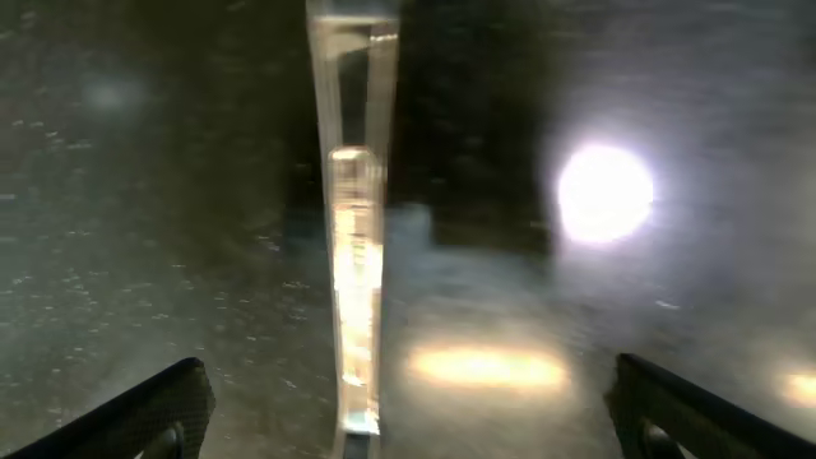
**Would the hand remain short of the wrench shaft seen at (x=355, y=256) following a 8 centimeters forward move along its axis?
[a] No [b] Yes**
a

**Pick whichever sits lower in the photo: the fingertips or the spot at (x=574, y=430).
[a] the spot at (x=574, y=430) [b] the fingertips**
a

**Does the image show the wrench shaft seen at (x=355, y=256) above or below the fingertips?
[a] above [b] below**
a

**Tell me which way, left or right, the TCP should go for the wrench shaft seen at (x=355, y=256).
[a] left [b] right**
a

